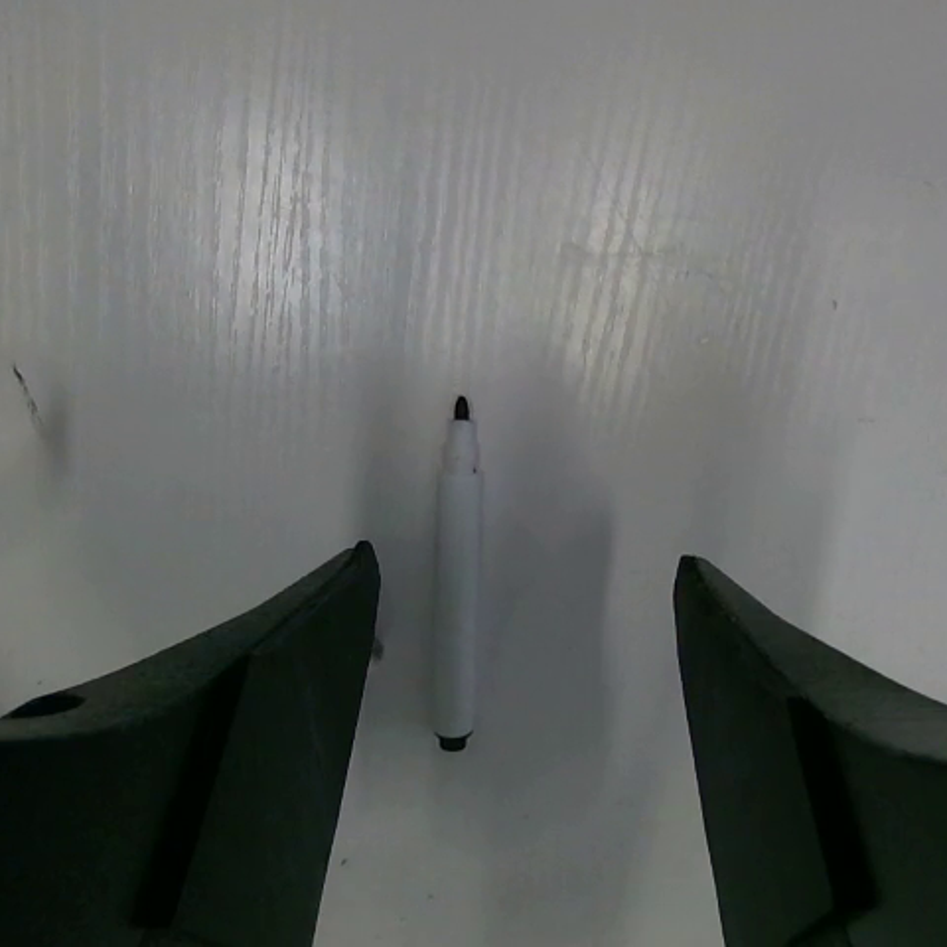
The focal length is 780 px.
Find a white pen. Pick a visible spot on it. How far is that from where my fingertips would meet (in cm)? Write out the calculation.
Where the fingertips would meet: at (526, 570), depth ~ 14.9 cm
White pen: at (456, 586), depth ~ 18.9 cm
Ahead = object depth - fingertip depth = 18.9 - 14.9 = 4.0 cm
Right of the fingertips ~ -1.9 cm
Down from the fingertips ~ 0.9 cm
Total distance = sqrt(ahead**2 + right**2 + down**2) = sqrt(4.0**2 + (-1.9)**2 + 0.9**2) = 4.5 cm
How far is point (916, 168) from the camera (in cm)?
18.1
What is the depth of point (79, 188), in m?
0.160
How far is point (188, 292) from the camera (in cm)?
16.7
